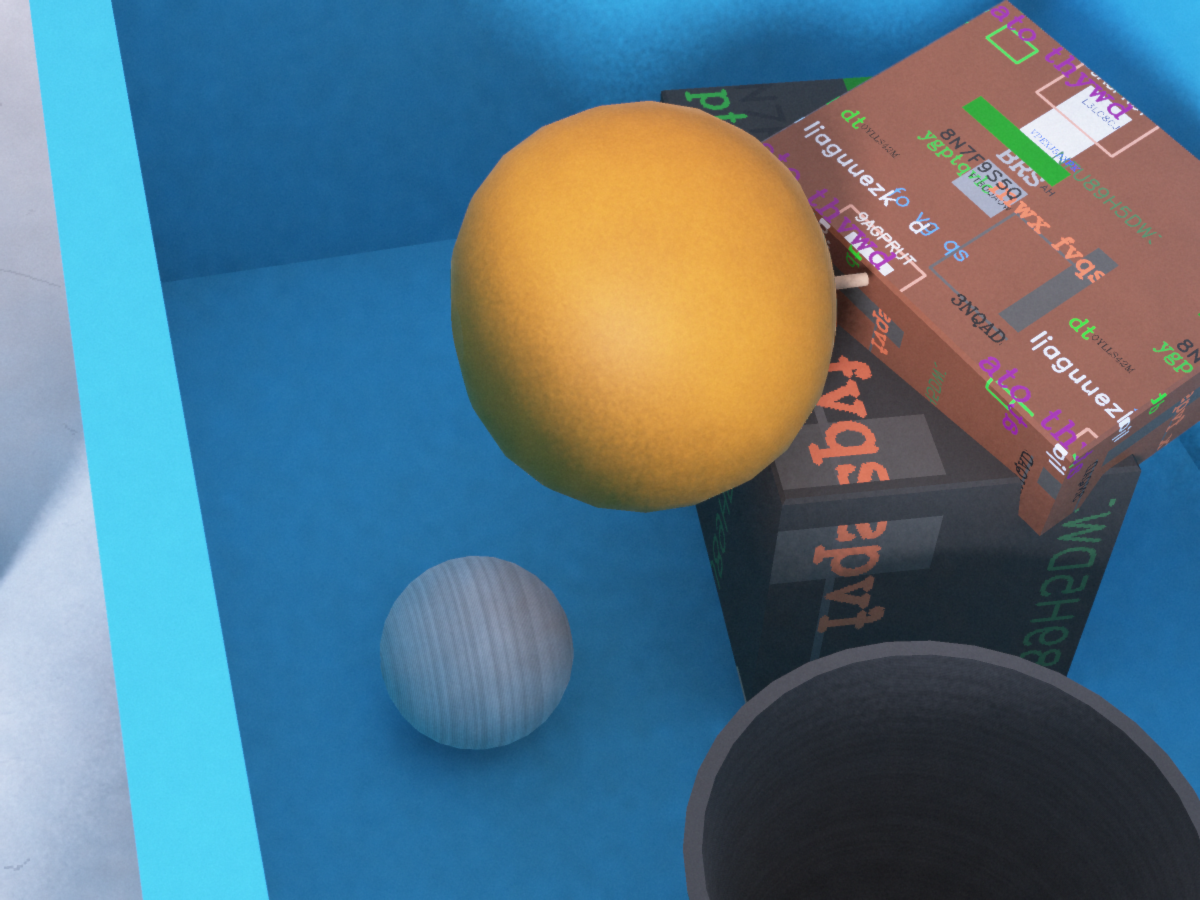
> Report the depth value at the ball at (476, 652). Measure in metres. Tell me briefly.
Close to 0.378 m.
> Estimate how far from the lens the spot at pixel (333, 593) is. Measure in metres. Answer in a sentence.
It's roughly 0.432 m from the lens.
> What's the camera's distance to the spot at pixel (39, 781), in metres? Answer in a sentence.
The spot at pixel (39, 781) sits about 0.400 m away.
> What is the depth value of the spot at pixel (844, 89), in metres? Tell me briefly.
Looks like 0.447 m.
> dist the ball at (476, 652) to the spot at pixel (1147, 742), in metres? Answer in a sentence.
I'd say 0.129 m.
